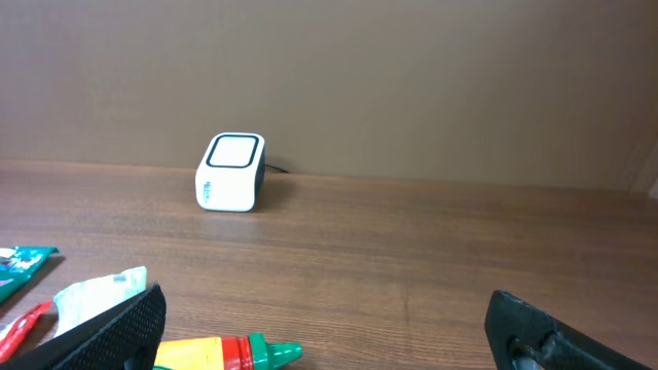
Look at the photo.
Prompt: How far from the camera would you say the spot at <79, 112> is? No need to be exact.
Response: Around 62 cm

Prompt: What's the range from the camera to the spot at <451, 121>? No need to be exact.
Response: Around 57 cm

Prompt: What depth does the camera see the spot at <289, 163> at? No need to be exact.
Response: Around 63 cm

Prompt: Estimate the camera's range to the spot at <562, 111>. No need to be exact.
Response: Around 55 cm

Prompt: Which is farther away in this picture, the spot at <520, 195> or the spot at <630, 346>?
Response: The spot at <520, 195>

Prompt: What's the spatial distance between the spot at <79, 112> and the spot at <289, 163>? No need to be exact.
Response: Around 41 cm

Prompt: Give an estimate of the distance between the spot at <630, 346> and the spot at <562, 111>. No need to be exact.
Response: Around 38 cm

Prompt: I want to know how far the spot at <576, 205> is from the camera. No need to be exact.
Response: Around 55 cm

